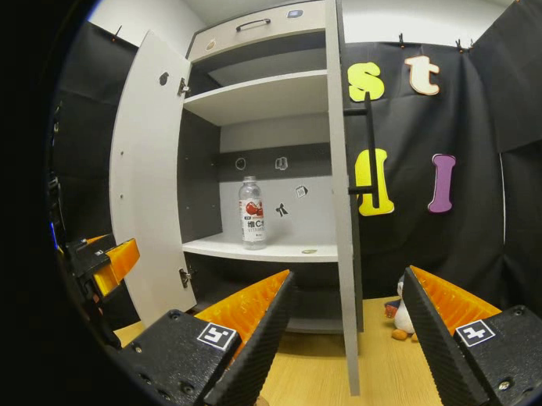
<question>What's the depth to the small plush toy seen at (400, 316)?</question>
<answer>about 46.2cm</answer>
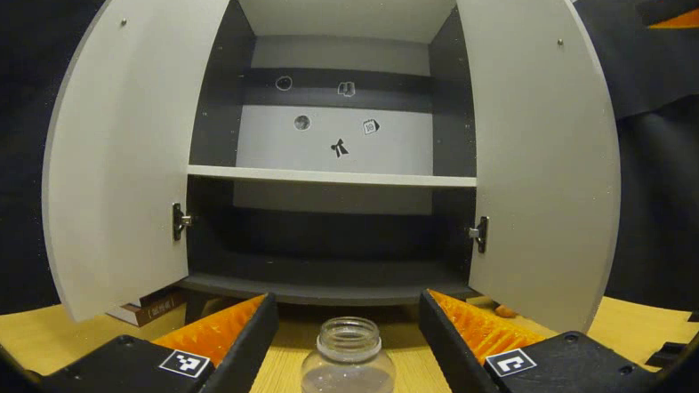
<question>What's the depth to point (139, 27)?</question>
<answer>about 18.0cm</answer>
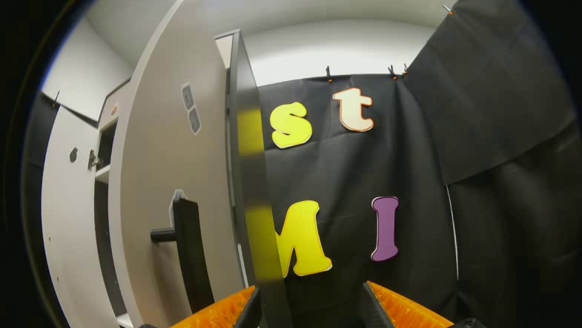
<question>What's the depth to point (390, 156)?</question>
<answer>about 87.6cm</answer>
